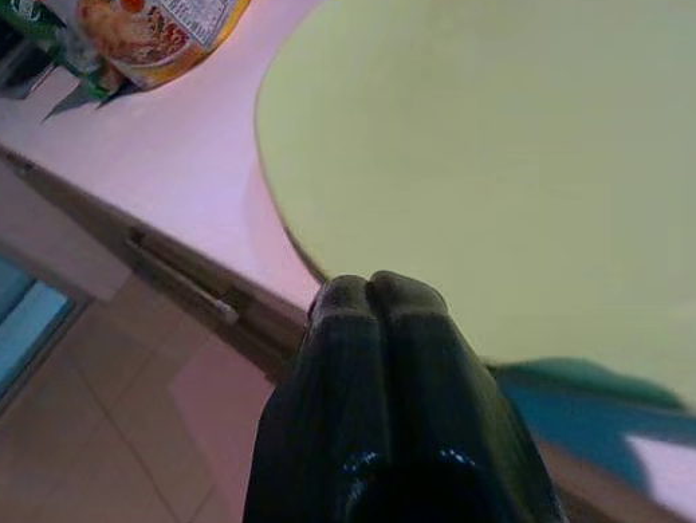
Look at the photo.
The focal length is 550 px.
* **estimated depth of the spot at pixel x=684, y=396:** 0.088 m.
* **the spot at pixel x=67, y=97 to the spot at pixel x=684, y=396 dist:** 0.582 m.
* **more distant: the spot at pixel x=293, y=87 or the spot at pixel x=433, y=346:** The spot at pixel x=293, y=87.
* **distance from camera to the spot at pixel x=19, y=59:** 0.968 m.
